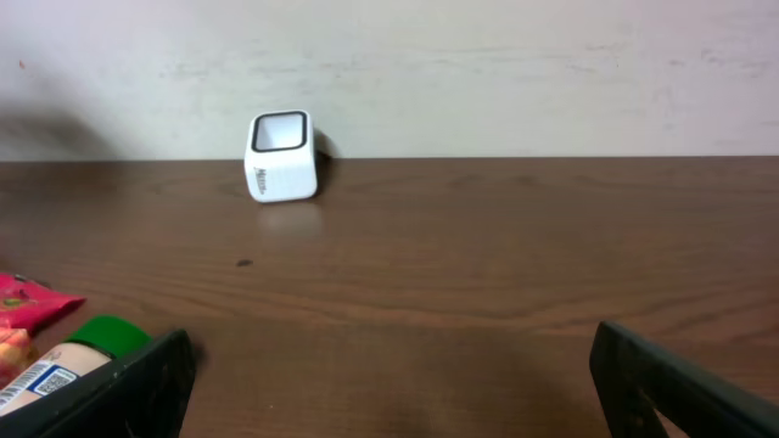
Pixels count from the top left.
lateral offset of the red sachet at column 33, row 304 from the gripper fingers in centimeters? 31.4 cm to the left, more or less.
How far ahead along the tool axis is the red sachet at column 33, row 304 from the TCP in centimeters? Approx. 20.9 cm.
